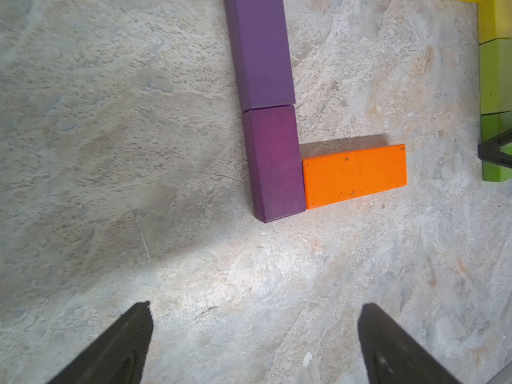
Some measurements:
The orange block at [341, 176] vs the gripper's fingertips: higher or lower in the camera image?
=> Higher
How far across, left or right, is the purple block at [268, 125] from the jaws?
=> Right by 0.006 meters
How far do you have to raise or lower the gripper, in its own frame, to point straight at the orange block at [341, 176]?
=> Up by 0.012 meters
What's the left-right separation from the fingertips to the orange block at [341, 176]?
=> Right by 0.052 meters
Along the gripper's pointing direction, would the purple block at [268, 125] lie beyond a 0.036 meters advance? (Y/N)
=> Y
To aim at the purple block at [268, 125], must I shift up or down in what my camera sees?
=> Up
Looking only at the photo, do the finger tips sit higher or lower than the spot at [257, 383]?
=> Higher
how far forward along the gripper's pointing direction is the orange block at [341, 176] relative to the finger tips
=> Approx. 0.076 meters
